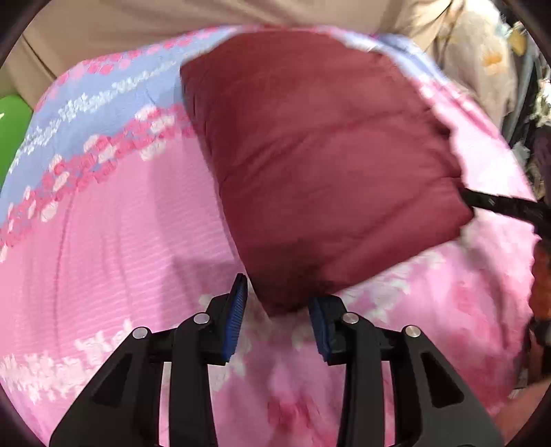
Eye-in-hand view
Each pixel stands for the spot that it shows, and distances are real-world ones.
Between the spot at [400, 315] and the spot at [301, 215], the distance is 11.4 centimeters.
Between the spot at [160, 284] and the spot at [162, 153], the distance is 15.2 centimeters.
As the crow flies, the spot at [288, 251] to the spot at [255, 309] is 6.2 centimeters.
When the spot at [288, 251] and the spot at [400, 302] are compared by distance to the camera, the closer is the spot at [288, 251].
